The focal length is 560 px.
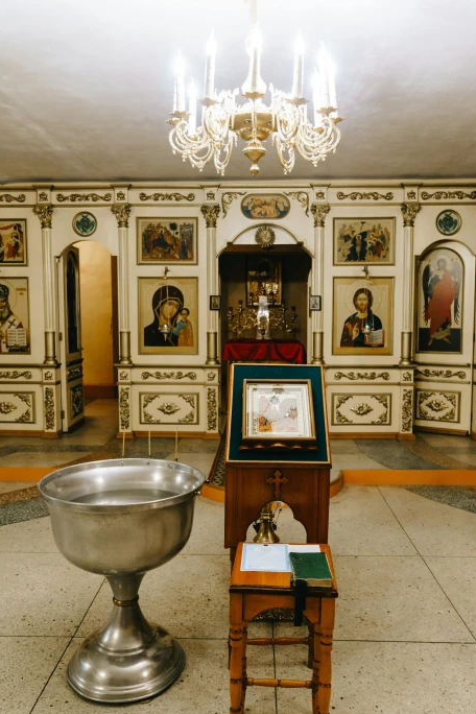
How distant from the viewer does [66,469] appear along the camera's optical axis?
299cm

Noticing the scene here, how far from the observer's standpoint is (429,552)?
426 centimetres

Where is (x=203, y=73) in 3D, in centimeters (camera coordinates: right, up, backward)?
(-27, 217, -432)

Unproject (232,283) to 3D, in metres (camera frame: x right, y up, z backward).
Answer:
(-0.10, 1.29, -9.78)

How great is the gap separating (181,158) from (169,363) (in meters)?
2.81

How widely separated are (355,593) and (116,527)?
1929mm

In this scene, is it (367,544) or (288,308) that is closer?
(367,544)

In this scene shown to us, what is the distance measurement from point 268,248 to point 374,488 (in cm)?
371

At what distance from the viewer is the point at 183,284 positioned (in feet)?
25.8

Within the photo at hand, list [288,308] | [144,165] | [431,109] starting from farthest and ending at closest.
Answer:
[288,308]
[144,165]
[431,109]

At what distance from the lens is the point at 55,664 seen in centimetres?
292

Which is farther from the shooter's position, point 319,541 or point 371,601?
point 371,601

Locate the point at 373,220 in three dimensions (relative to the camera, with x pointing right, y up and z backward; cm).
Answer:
(186, 188, -769)

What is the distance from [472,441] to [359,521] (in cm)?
346

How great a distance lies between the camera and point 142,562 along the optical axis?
2593 millimetres

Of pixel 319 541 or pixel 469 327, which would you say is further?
pixel 469 327

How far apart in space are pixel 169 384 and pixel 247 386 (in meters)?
4.91

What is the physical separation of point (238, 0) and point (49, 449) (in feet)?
18.7

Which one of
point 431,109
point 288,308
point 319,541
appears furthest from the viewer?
point 288,308

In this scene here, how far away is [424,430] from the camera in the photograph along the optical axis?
8204 mm

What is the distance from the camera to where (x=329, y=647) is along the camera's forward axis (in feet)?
7.03

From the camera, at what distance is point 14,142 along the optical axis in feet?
19.6

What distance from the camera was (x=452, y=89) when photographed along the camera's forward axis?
14.9 ft
